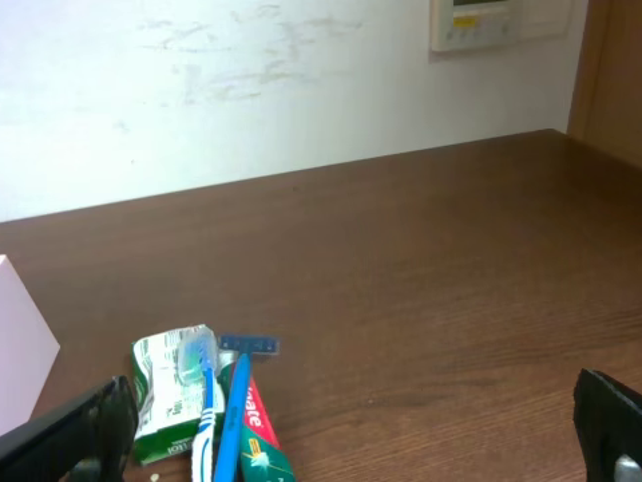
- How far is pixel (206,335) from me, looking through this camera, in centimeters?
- 30.1 cm
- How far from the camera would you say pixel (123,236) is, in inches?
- 20.4 in
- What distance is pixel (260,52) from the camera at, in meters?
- 0.542 m
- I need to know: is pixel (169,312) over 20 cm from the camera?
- yes
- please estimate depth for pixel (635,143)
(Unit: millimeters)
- 589 mm
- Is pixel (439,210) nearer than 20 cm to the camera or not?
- no
